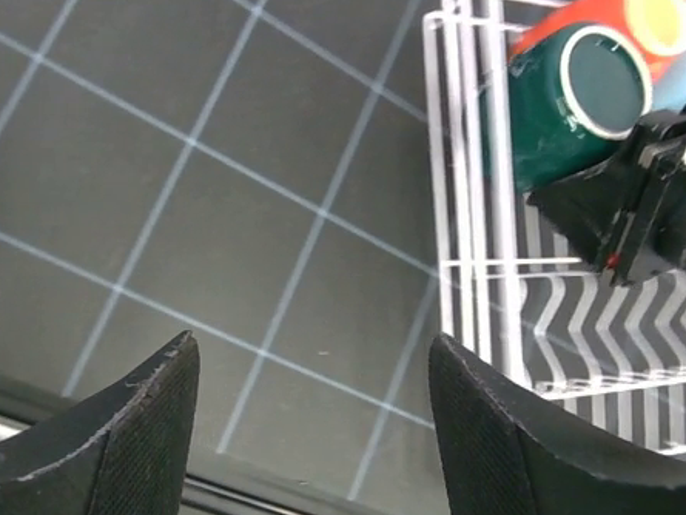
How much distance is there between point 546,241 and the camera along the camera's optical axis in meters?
0.515

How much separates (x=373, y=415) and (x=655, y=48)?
317mm

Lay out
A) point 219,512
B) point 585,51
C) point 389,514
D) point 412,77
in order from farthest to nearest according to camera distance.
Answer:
1. point 412,77
2. point 389,514
3. point 219,512
4. point 585,51

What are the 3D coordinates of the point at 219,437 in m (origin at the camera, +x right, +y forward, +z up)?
(-0.082, 0.395, -0.119)

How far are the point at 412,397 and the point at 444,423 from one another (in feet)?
1.088

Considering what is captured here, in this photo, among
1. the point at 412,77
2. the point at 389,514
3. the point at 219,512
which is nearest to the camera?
the point at 219,512

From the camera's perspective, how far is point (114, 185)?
0.382 meters

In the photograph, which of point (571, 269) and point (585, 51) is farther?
point (571, 269)

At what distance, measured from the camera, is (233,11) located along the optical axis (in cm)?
42.5

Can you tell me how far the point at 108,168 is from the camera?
38.2 centimetres

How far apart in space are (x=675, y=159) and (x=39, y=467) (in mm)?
310

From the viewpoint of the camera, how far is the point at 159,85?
40.0 cm

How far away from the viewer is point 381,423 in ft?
1.452

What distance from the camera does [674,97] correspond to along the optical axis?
47.9 centimetres

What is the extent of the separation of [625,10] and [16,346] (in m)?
0.443

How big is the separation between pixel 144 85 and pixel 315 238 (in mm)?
153

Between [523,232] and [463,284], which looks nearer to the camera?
[463,284]

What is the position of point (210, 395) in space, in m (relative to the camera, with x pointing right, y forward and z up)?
(-0.088, 0.395, -0.091)

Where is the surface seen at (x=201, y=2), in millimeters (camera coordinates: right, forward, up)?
(-97, 416, 174)

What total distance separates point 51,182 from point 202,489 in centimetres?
21.7

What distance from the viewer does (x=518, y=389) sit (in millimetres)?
109

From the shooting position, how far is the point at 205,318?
0.398m

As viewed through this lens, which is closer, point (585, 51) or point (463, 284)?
point (585, 51)
